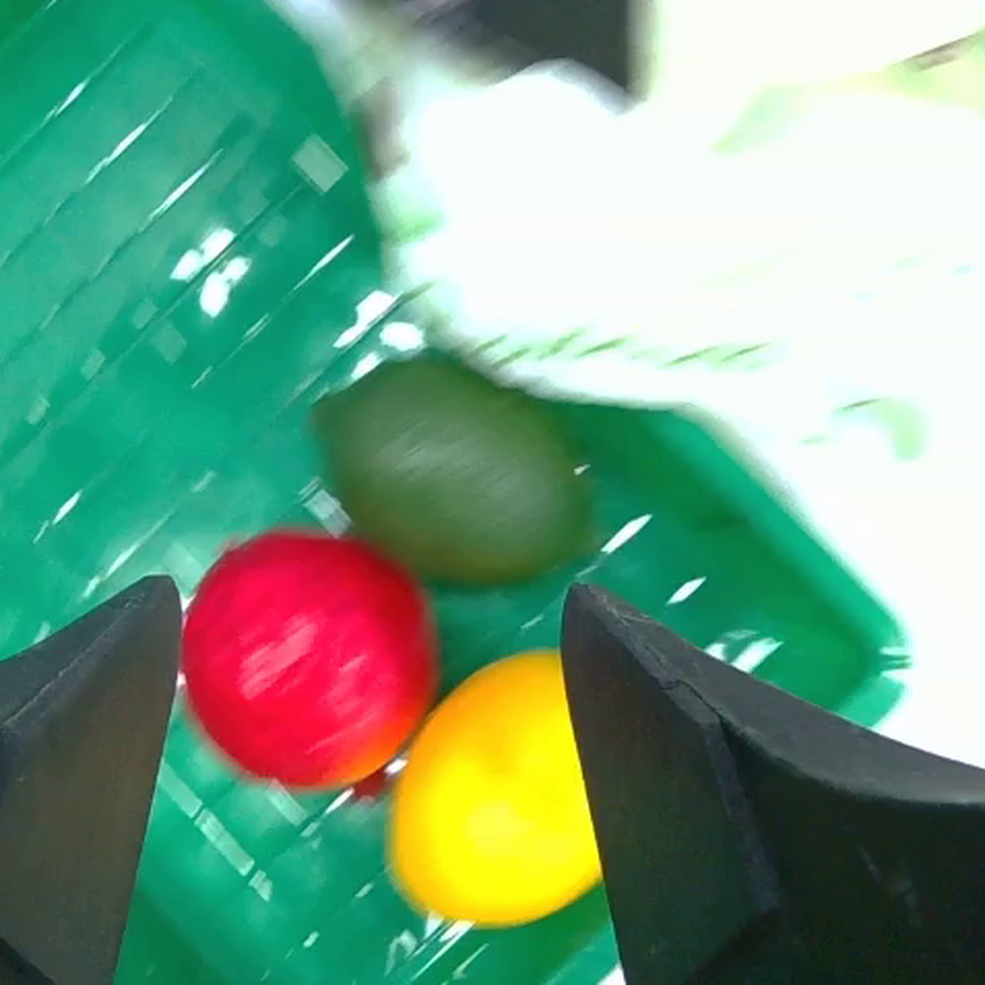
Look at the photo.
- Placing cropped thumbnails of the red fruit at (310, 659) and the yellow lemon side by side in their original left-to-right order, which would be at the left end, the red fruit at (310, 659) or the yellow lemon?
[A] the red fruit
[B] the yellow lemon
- A
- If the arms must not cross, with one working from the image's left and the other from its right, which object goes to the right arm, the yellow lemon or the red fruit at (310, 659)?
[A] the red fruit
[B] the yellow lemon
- B
